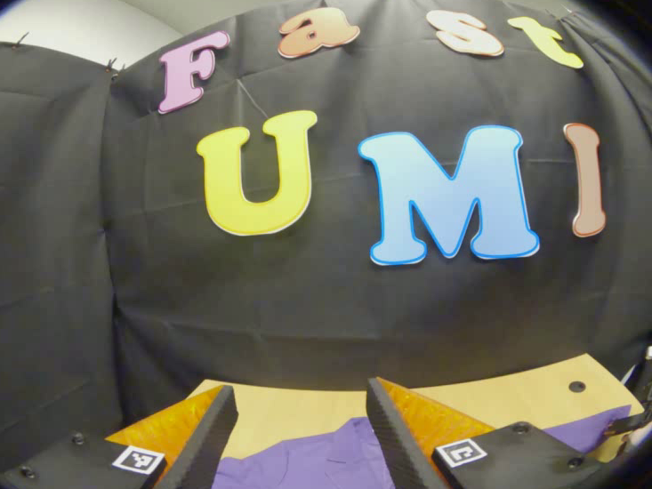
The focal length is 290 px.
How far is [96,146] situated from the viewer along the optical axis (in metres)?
0.36

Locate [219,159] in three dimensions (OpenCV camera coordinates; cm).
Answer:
(-14.7, -13.8, 36.3)

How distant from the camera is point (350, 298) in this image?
1.181 ft

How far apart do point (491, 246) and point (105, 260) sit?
59.9 cm

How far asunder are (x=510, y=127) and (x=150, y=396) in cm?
79.6

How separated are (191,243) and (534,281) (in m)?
0.50

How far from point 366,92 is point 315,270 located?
0.28m

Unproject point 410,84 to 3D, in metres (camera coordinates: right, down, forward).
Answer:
(0.122, -0.248, 0.321)

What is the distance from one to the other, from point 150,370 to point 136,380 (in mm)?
55

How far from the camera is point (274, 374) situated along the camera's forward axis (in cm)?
37.5

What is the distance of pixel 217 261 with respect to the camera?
37.4cm

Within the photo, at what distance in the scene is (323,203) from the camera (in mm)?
356

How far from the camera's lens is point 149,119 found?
0.37m

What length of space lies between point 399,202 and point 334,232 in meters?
0.09

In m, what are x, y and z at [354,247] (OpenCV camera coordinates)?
(0.036, 0.004, 0.355)

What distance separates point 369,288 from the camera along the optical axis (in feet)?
1.17

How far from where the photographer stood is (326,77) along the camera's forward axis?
0.34m

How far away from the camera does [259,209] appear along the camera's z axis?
362 mm
